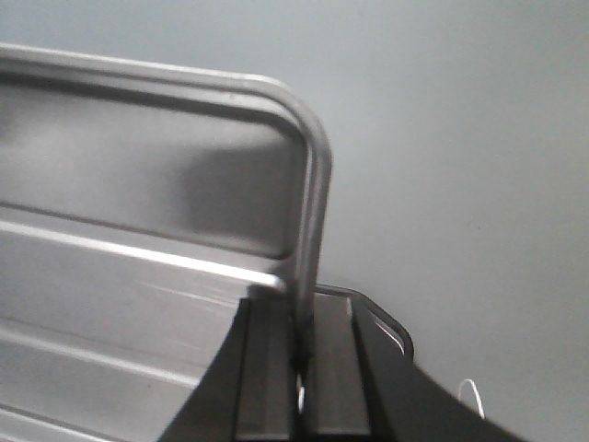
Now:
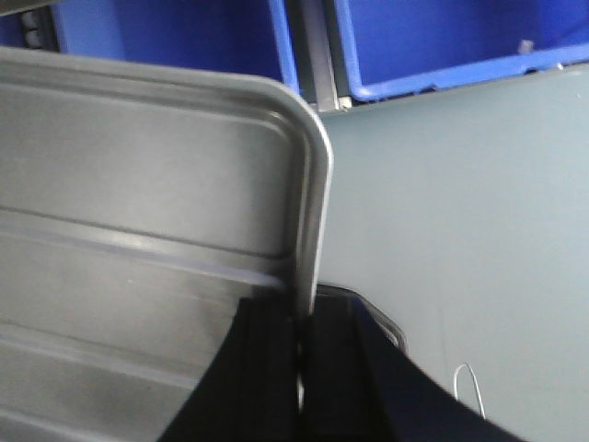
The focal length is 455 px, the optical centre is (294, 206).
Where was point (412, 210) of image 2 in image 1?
[417, 211]
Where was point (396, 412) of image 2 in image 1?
on the gripper
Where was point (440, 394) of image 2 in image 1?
on the gripper
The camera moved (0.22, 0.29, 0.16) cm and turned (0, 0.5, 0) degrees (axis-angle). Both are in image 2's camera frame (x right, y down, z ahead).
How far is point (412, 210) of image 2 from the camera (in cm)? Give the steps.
Same point in image 1: (417, 211)
Lens distortion: small
Corrected for the turn = (417, 211) rotated by (0, -0.5, 0) degrees = (413, 211)
Disparity in x = 413 − 412 = 1 px, too small to triangulate
Depth ≈ 91.8 cm
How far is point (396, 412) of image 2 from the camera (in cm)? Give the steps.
Same point in image 1: it moves with the camera, so can't triangulate
Depth ≈ 6.7 cm
